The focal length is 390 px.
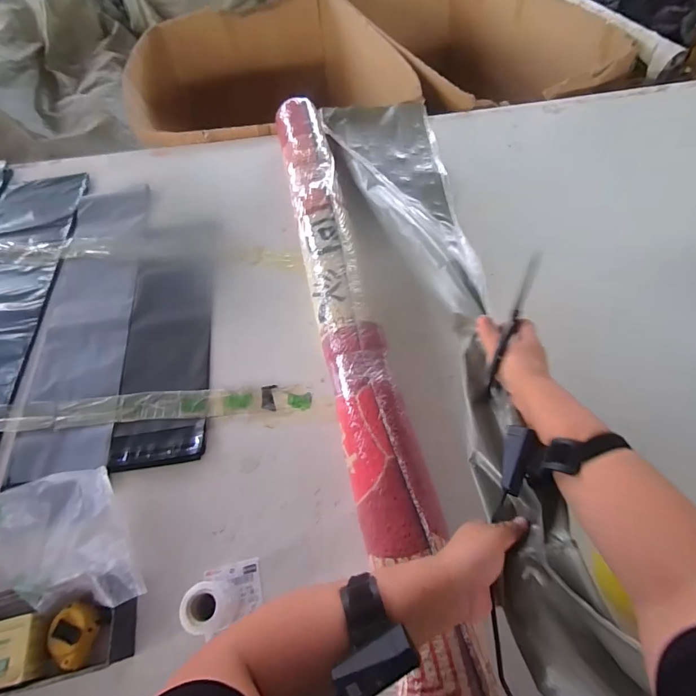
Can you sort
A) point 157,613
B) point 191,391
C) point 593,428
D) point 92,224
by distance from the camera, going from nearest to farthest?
point 593,428
point 157,613
point 191,391
point 92,224

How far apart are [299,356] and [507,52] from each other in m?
1.689

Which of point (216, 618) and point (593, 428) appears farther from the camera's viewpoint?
point (216, 618)

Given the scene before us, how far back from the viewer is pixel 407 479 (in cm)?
50.3

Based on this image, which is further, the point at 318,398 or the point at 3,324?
the point at 3,324

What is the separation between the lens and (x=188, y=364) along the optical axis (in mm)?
693

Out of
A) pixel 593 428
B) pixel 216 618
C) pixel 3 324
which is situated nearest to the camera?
pixel 593 428

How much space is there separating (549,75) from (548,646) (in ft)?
5.777

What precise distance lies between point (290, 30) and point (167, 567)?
6.174 feet

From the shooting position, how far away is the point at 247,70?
1638 millimetres

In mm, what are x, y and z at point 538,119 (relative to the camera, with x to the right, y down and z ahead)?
(494, -592, 1020)

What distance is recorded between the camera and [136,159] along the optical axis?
3.216 feet

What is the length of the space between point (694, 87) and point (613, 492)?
1.214 meters

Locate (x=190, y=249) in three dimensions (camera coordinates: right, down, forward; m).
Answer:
(-0.330, -0.208, 0.827)

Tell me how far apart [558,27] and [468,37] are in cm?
48.7

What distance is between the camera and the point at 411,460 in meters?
0.537

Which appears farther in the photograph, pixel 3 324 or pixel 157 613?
pixel 3 324

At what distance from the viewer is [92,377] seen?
0.682 m

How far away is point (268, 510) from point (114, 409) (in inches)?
12.32

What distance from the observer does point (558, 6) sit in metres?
1.349

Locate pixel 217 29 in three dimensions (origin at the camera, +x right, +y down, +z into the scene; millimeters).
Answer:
(-482, -1182, 1460)

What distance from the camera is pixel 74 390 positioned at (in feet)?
2.190

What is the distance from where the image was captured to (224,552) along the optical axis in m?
0.552
